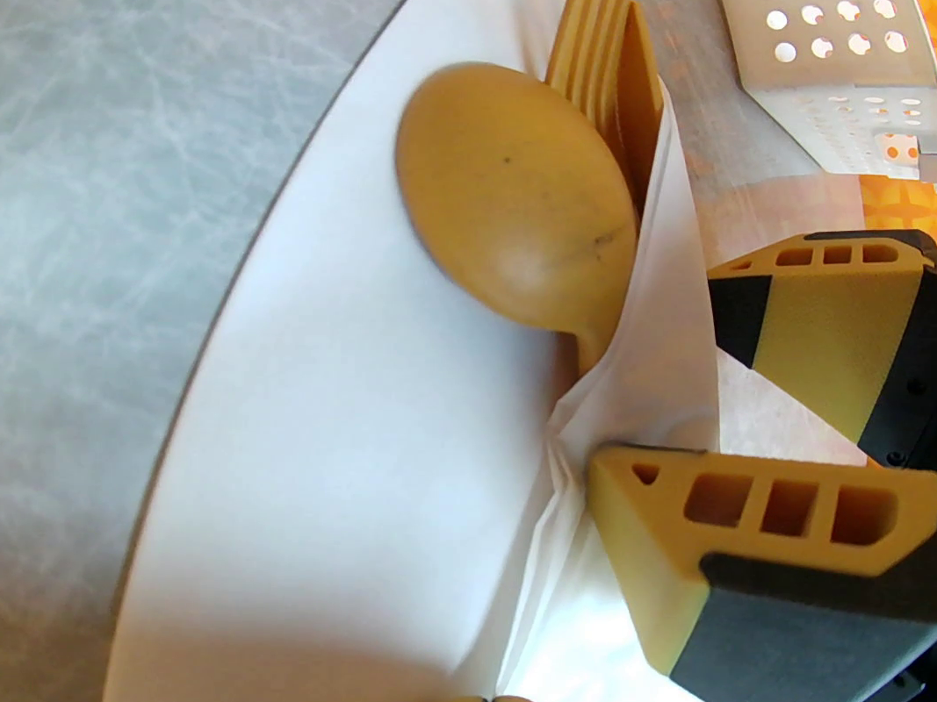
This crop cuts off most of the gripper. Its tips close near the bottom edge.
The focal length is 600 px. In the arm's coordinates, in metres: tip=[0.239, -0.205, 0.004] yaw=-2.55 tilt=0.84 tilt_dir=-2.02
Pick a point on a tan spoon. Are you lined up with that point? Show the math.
Tan spoon: pixel (515, 195)
Where the gripper would land, going straight down: (439, 688)
Error right in the image ~ -0.001 m
Error up in the image ~ 0.077 m
Image right, in the arm's axes = (cos(yaw), sin(yaw)) = (cos(-2.55), sin(-2.55)) = (-0.830, -0.558)
Image up, in the arm's axes = (-sin(yaw), cos(yaw)) = (0.558, -0.830)
Move = error right * image right + error up * image up = -0.001 * (-0.830, -0.558) + 0.077 * (0.558, -0.830) = (0.044, -0.063) m
Target = tip + move = (0.239, -0.205) + (0.044, -0.063) = (0.283, -0.268) m
Length of the move = sqrt(0.044**2 + (-0.063)**2) = 0.077 m
Lined up (within 0.02 m)? 0.077 >= 0.02, so no
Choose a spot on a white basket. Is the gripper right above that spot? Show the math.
White basket: pixel (832, 45)
Where the gripper would land, going straight down: (439, 688)
Error right in the image ~ 0.140 m
Error up in the image ~ 0.175 m
Image right, in the arm's axes = (cos(yaw), sin(yaw)) = (cos(-2.55), sin(-2.55)) = (-0.830, -0.558)
Image up, in the arm's axes = (-sin(yaw), cos(yaw)) = (0.558, -0.830)
Move = error right * image right + error up * image up = 0.140 * (-0.830, -0.558) + 0.175 * (0.558, -0.830) = (-0.019, -0.223) m
Target = tip + move = (0.239, -0.205) + (-0.019, -0.223) = (0.220, -0.428) m
Length of the move = sqrt((-0.019)**2 + (-0.223)**2) = 0.224 m
Lined up (within 0.02 m)? 0.224 >= 0.02, so no
